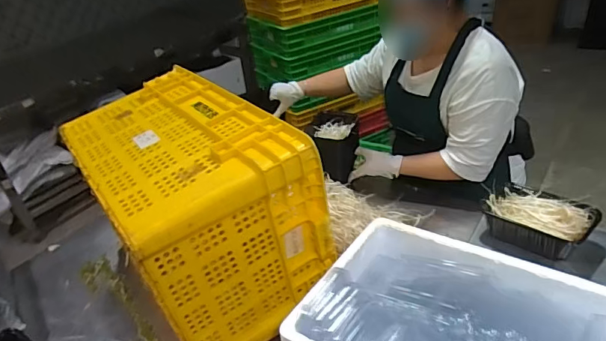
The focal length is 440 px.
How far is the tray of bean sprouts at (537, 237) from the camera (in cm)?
82.3
